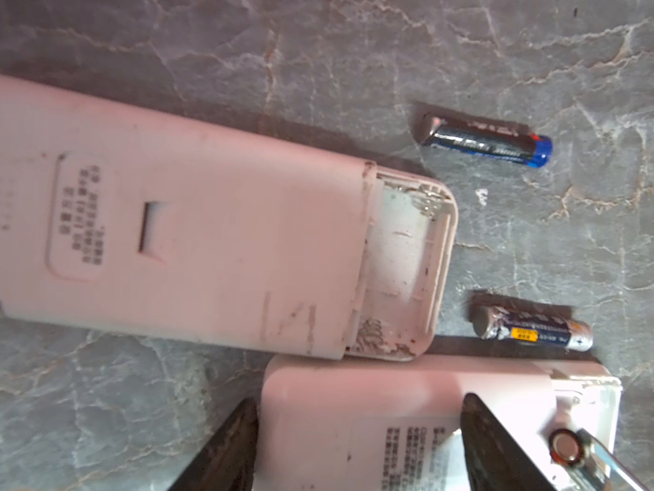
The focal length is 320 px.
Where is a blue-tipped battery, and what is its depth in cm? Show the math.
Pixel: (485, 142)
Endpoints: (423, 127), (551, 153)
Size in pixels = √((551 - 423)² + (153 - 127)²) = 131 px
Physical size ≈ 4.3 cm
Depth = focal length · physical size / size in pixels = 320 · 4.3 / 131 = 10.5 cm
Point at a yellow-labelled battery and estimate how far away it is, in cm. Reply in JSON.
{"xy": [530, 333], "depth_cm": 10.6}
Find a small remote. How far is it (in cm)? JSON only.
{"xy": [381, 382], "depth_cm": 9.3}
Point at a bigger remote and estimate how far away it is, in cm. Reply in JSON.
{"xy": [181, 227], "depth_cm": 7.9}
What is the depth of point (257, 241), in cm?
8.2
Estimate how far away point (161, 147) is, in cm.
7.7
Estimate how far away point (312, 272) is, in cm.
8.5
